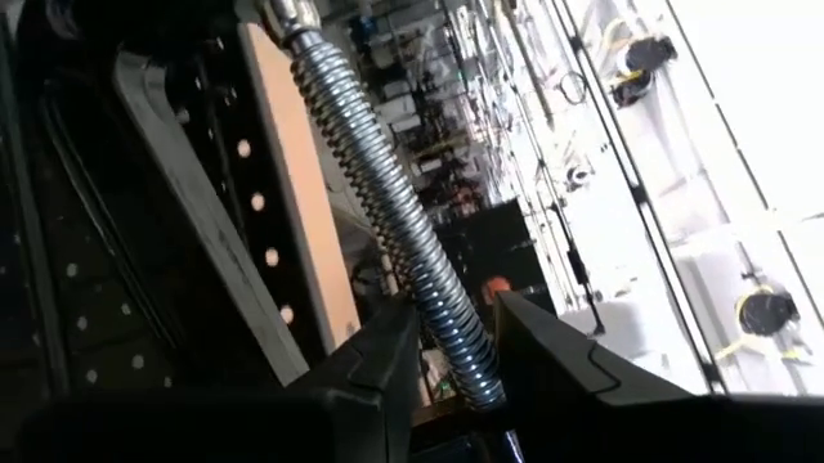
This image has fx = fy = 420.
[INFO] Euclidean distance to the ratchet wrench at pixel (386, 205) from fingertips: 0.033 meters
